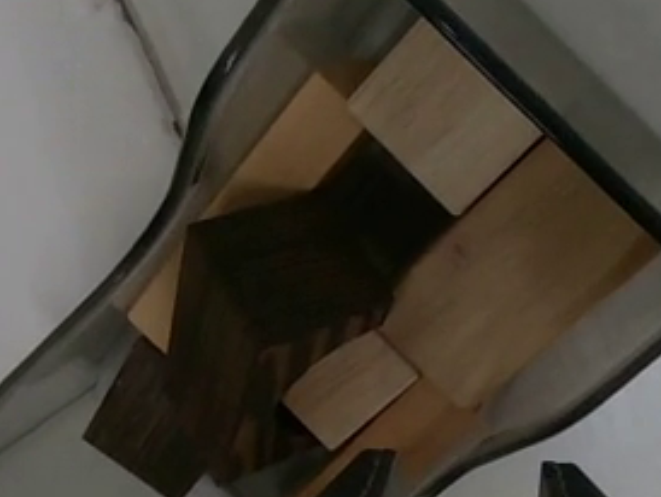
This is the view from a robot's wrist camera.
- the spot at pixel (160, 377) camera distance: 227 mm
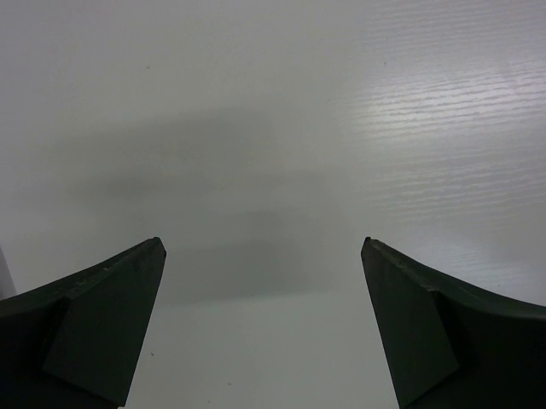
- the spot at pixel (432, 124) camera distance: 217 mm
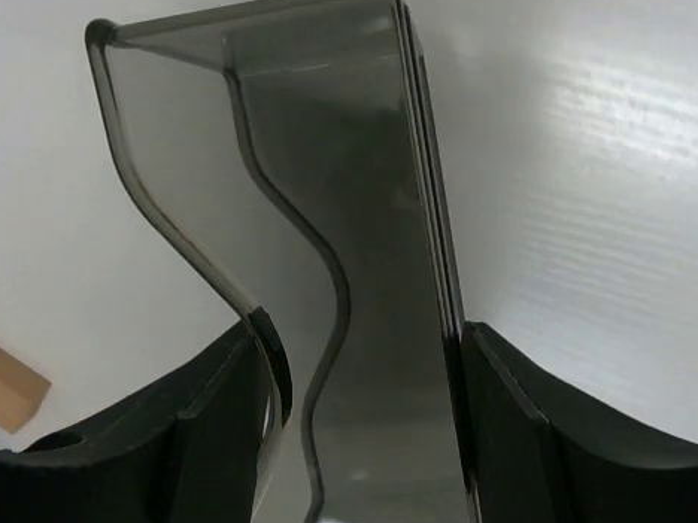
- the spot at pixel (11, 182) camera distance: 240 mm
